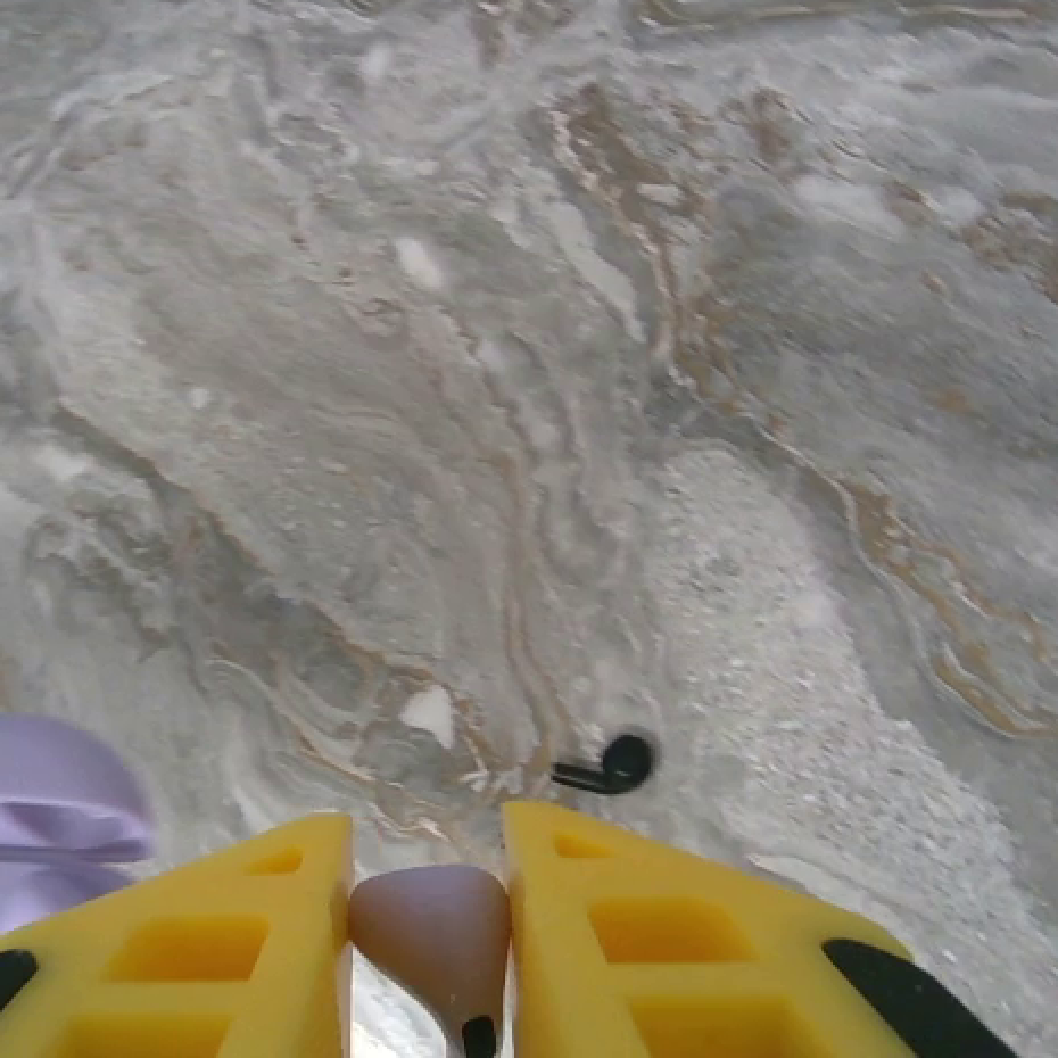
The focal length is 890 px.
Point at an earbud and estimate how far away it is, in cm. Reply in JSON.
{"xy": [629, 761], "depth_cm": 27.0}
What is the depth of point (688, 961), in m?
0.072
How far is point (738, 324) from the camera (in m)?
0.297
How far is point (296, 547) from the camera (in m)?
0.350
